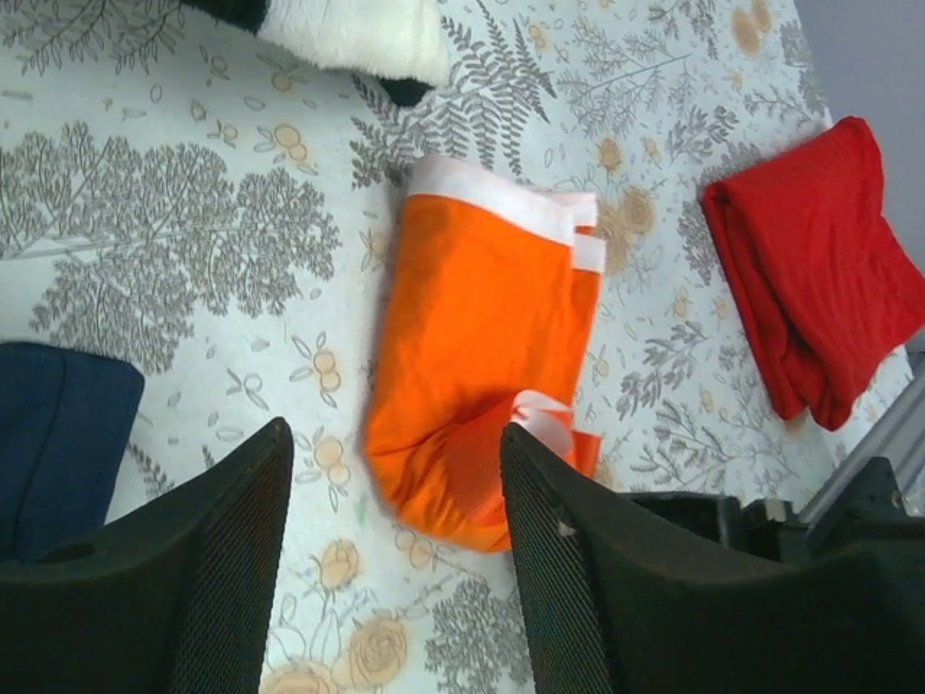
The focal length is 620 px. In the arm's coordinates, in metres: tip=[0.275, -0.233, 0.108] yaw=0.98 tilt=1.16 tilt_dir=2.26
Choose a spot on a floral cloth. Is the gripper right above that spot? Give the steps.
Floral cloth: pixel (130, 191)
Going straight down, the gripper lands at: (252, 448)
Error right in the image ≈ -0.051 m
Error up in the image ≈ 0.090 m
Image right, in the arm's axes = (cos(yaw), sin(yaw)) = (cos(0.98), sin(0.98)) = (0.557, 0.830)
Image up, in the arm's axes = (-sin(yaw), cos(yaw)) = (-0.830, 0.557)
Move = error right × image right + error up × image up = -0.051 × (0.557, 0.830) + 0.090 × (-0.830, 0.557) = (-0.103, 0.008) m
New position = tip + move = (0.275, -0.233) + (-0.103, 0.008) = (0.172, -0.225) m
Distance to move = √((-0.103)² + 0.008²) = 0.103 m
Lined up (within 0.02 m)? 0.103 ≥ 0.02, so no
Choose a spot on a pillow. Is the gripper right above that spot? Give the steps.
Pillow: pixel (376, 36)
Going straight down, the gripper lands at: (252, 448)
Error right in the image ≈ 0.004 m
Error up in the image ≈ 0.124 m
Image right, in the arm's axes = (cos(yaw), sin(yaw)) = (cos(0.98), sin(0.98)) = (0.557, 0.830)
Image up, in the arm's axes = (-sin(yaw), cos(yaw)) = (-0.830, 0.557)
Move = error right × image right + error up × image up = 0.004 × (0.557, 0.830) + 0.124 × (-0.830, 0.557) = (-0.101, 0.072) m
New position = tip + move = (0.275, -0.233) + (-0.101, 0.072) = (0.174, -0.161) m
Distance to move = √((-0.101)² + 0.072²) = 0.124 m
Lined up (within 0.02 m)? 0.124 ≥ 0.02, so no
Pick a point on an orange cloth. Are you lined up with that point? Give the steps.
Orange cloth: pixel (500, 252)
Going straight down, the gripper lands at: (252, 448)
Error right in the image ≈ 0.093 m
Error up in the image ≈ 0.086 m
Image right, in the arm's axes = (cos(yaw), sin(yaw)) = (cos(0.98), sin(0.98)) = (0.557, 0.830)
Image up, in the arm's axes = (-sin(yaw), cos(yaw)) = (-0.830, 0.557)
Move = error right × image right + error up × image up = 0.093 × (0.557, 0.830) + 0.086 × (-0.830, 0.557) = (-0.020, 0.125) m
New position = tip + move = (0.275, -0.233) + (-0.020, 0.125) = (0.255, -0.108) m
Distance to move = √((-0.020)² + 0.125²) = 0.127 m
Lined up (within 0.02 m)? 0.127 ≥ 0.02, so no
